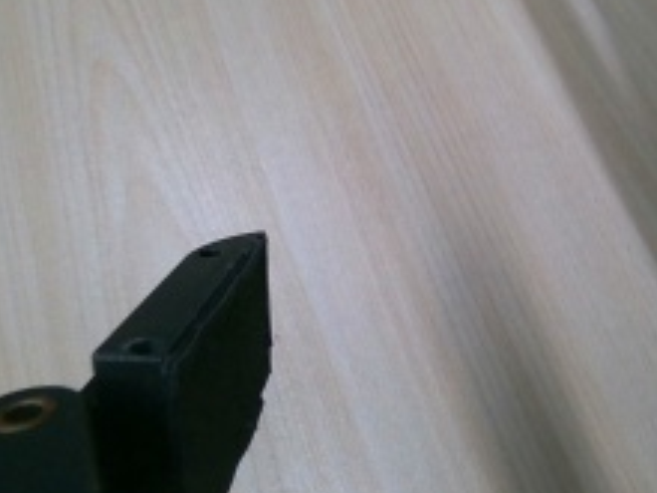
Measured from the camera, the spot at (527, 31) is 0.17 metres away.
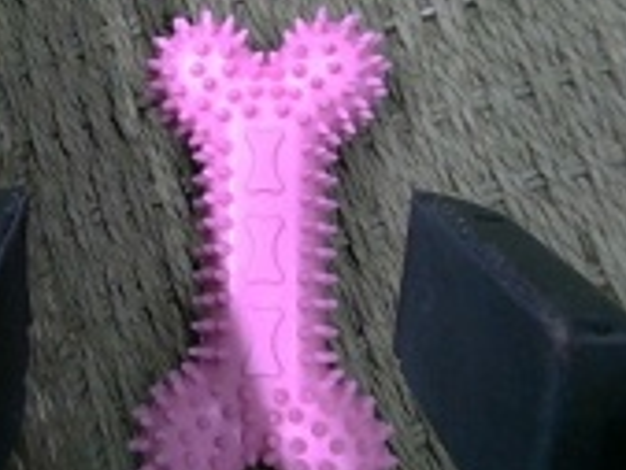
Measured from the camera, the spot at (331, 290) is 0.20 metres away.
